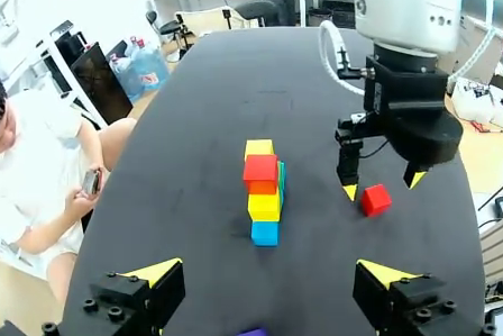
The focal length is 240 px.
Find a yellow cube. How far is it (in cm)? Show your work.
Location: (263, 206)
Endpoints: (248, 206), (280, 206)
Size in pixels = 280 - 248 = 32 px
True size ≈ 3.2 cm
Distance = focal length * true size / size in pixels = 240 * 3.2 / 32 = 24.0 cm
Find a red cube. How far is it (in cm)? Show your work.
Location: (261, 176)
Endpoints: (260, 155), (260, 193)
Size in pixels = 193 - 155 = 38 px
True size ≈ 3.8 cm
Distance = focal length * true size / size in pixels = 240 * 3.8 / 38 = 24.0 cm
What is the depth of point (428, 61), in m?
0.148
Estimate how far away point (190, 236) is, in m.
0.320
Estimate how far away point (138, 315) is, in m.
0.062
